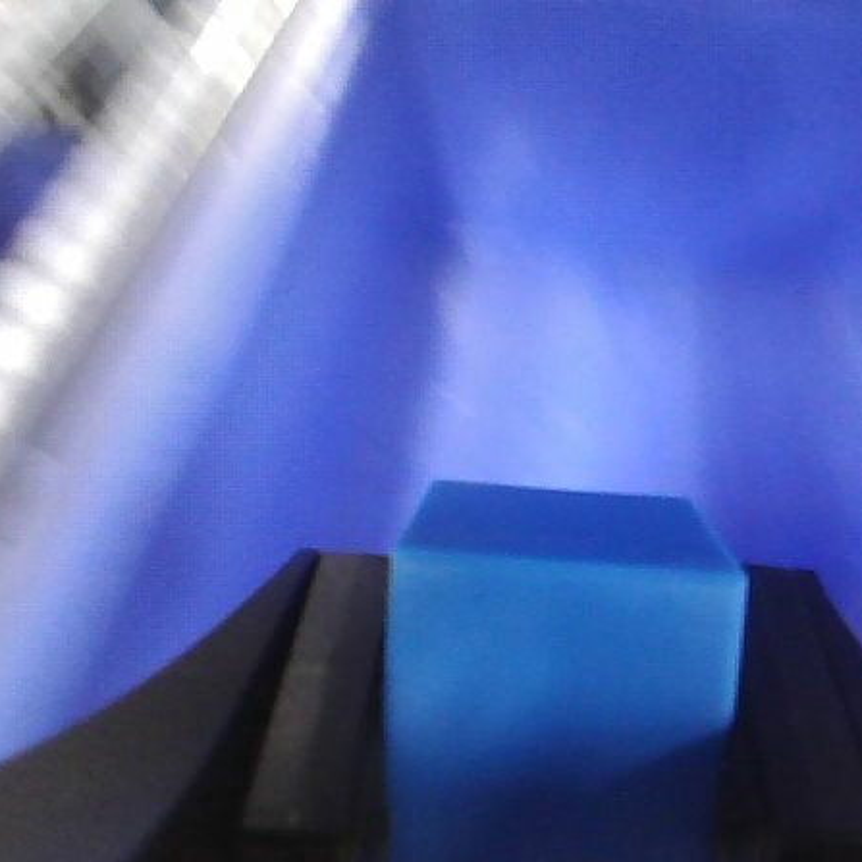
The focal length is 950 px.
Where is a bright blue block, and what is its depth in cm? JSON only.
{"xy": [565, 625], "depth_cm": 9.3}
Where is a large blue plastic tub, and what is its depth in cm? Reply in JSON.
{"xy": [807, 269], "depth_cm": 54.7}
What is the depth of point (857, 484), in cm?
46.0
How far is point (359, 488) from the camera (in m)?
0.440
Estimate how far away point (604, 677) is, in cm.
9.4
